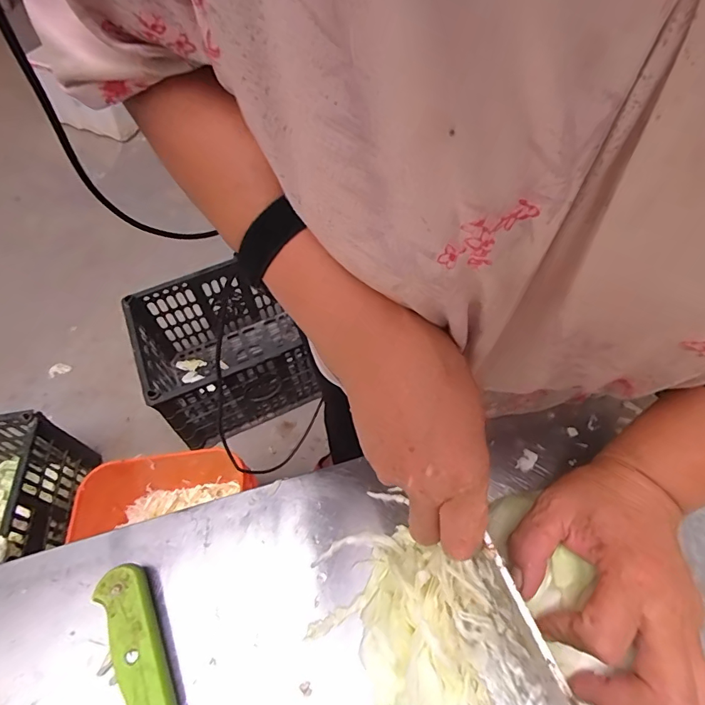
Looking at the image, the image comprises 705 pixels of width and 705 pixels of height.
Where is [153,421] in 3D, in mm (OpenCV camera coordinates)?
(-545, 188, 1234)

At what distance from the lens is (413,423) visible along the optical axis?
22.8 centimetres

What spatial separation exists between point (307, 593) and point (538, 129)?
12.19 inches

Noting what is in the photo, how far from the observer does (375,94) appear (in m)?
0.143

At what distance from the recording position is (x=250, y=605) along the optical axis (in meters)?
0.314

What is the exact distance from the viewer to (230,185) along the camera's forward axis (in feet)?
0.813

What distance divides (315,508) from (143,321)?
982 mm

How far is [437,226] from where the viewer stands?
16.5 centimetres

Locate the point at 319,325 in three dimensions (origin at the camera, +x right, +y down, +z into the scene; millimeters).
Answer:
(-18, -15, 252)

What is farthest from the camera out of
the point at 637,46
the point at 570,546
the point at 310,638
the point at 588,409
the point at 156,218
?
the point at 156,218

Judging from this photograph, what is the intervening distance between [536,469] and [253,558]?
0.758 ft

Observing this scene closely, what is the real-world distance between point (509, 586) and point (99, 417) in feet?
4.386

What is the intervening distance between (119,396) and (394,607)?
1.260 m

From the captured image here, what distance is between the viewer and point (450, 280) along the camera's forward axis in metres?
0.186

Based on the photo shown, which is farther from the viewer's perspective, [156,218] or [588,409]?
[156,218]

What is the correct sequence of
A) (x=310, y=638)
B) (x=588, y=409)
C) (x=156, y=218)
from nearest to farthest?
(x=310, y=638)
(x=588, y=409)
(x=156, y=218)

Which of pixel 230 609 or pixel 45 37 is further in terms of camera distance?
pixel 230 609

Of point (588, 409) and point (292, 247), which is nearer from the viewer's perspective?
point (292, 247)

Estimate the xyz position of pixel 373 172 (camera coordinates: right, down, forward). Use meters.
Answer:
(0.008, -0.065, 0.162)

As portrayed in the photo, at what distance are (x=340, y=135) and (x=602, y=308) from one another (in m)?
0.126

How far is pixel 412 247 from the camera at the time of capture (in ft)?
0.577

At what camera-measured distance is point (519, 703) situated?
27.7 cm

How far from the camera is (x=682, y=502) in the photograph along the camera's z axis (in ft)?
0.855
